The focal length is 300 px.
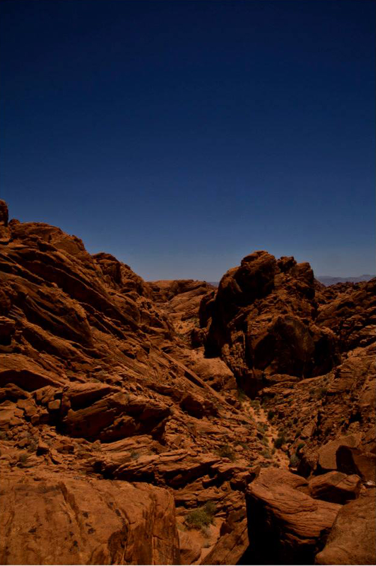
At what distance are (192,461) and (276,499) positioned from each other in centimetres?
598

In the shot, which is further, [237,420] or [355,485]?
[237,420]

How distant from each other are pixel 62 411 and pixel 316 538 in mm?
10253

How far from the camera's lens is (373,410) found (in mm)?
14125

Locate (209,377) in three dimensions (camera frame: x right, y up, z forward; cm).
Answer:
(206, -901, 2862)

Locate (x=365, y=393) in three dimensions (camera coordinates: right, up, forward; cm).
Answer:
(918, -569, 1553)

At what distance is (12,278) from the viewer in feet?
53.0

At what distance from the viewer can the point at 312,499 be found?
848 centimetres

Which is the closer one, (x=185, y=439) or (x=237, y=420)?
(x=185, y=439)

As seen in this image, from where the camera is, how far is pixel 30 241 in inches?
712

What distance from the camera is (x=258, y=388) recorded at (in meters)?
29.7

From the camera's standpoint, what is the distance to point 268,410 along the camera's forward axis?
2712 centimetres

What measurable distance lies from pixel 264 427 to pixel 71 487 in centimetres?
1920

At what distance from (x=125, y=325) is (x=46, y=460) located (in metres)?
10.8

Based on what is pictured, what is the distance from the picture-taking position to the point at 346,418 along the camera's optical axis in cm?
1595

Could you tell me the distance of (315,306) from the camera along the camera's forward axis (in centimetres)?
3516

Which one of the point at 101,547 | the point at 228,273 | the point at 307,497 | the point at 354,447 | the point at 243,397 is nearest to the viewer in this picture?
the point at 101,547

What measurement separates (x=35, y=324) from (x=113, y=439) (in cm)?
724

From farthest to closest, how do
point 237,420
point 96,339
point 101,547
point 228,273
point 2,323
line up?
point 228,273 > point 237,420 > point 96,339 > point 2,323 > point 101,547

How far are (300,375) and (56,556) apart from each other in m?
26.9

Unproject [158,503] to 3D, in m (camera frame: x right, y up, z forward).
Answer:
(-0.97, -7.27, 9.90)

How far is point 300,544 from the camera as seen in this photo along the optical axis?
23.2 feet

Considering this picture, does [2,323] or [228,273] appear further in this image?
[228,273]
